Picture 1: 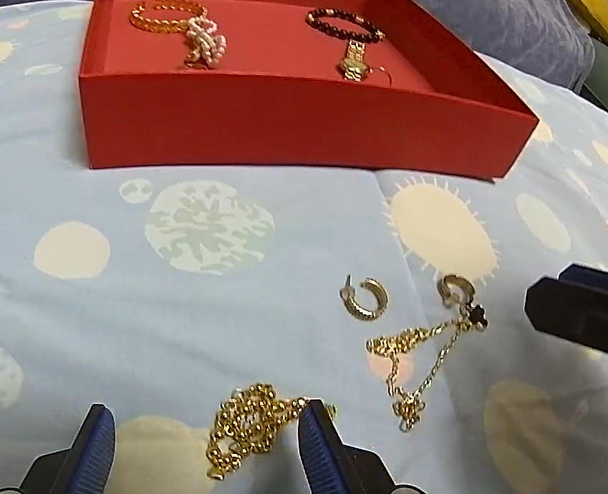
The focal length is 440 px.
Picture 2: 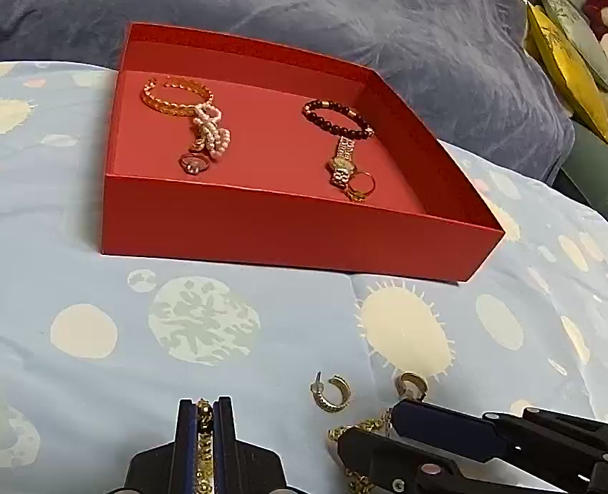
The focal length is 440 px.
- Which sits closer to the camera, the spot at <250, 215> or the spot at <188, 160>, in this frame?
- That would be the spot at <250, 215>.
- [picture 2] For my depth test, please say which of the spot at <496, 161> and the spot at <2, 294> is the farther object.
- The spot at <496, 161> lies farther out.
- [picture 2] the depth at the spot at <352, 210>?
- Estimated at 8.8 in.
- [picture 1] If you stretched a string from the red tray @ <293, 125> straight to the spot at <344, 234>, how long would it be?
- 2.1 in
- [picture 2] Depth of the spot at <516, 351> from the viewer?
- 11.1 in from the camera.
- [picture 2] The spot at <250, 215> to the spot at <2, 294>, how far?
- Somewhere around 4.8 in.
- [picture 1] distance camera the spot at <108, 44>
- The spot at <108, 44> sits about 10.2 in away.
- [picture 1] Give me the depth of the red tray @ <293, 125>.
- Around 7.6 in.
